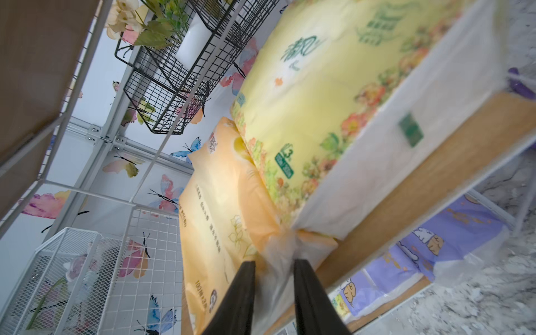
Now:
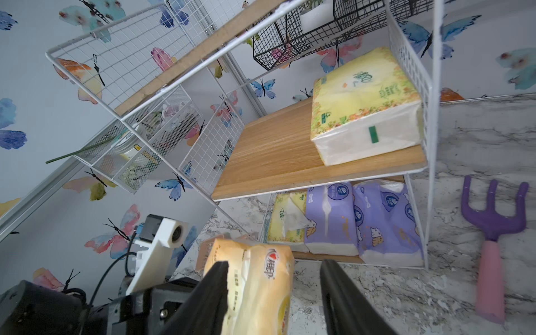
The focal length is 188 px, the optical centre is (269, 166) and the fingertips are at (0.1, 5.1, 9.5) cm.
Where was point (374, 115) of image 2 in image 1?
[405, 87]
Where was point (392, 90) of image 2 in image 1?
[389, 18]
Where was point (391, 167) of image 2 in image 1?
[480, 165]
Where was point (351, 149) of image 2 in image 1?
[376, 183]
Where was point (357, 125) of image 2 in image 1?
[375, 135]
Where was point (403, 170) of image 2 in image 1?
[510, 154]
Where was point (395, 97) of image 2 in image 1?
[416, 18]
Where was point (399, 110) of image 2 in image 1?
[459, 35]
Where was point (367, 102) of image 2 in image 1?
[357, 75]
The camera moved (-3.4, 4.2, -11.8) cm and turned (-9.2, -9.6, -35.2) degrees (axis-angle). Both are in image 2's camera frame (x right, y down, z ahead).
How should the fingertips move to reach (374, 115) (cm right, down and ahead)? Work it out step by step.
Match in image 1: (405, 87)
Lens distortion: small
With the camera's turn undone = (405, 87) rotated by (9.2, 9.6, 35.2) degrees = (505, 162)
Disparity in x = 505 - 374 = 131 px
Pixels from centre = 505 - 269 = 236 px
Depth = (focal length × move right - pixels from centre × move ahead) / disparity = (188 × (-3.4) - 236 × (-11.8)) / 131 = (-639.2 - (-2784.8)) / 131 = 2145.6 / 131 = 16.4 cm
Right of the camera ≈ 9.2 cm
Down from the camera ≈ -4.1 cm
From the fingertips = (right, down, depth) - fingertips = (9.2, -4.1, 16.4) - (0.1, 5.1, 9.5) = (9.1, -9.2, 6.9) cm
Is that point where the fingertips would close? no
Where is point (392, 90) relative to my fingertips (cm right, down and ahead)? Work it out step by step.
Match in image 1: (389, 18)
Lens distortion: small
With the camera's turn undone = (389, 18) rotated by (9.2, 9.6, 35.2) degrees = (559, 75)
Disparity in x = 559 - 392 = 167 px
Pixels from centre = 559 - 269 = 290 px
Depth = (focal length × move right - pixels from centre × move ahead) / disparity = (188 × (-3.4) - 290 × (-11.8)) / 167 = (-639.2 - (-3422)) / 167 = 2782.8 / 167 = 16.7 cm
Right of the camera ≈ 11.0 cm
Down from the camera ≈ -6.2 cm
From the fingertips = (right, down, depth) - fingertips = (11.0, -6.2, 16.7) - (0.1, 5.1, 9.5) = (10.9, -11.3, 7.2) cm
Is that point where the fingertips would close? no
